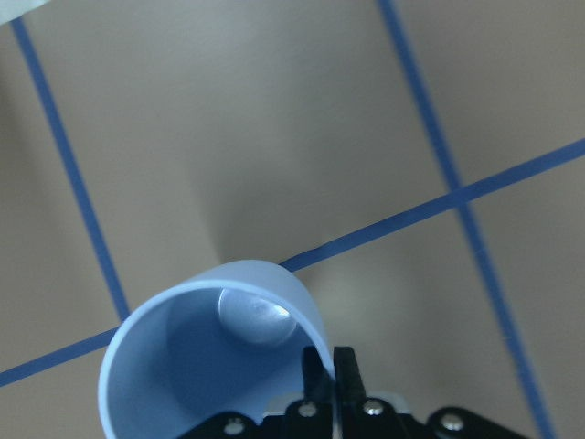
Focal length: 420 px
1. I'd like the distance from the camera to pixel (341, 358).
Approx. 14.7 cm
2. Find the distance between pixel (513, 393) and the camera.
Approx. 30.3 cm
3. Let me know the depth of pixel (53, 129).
Approx. 32.2 cm
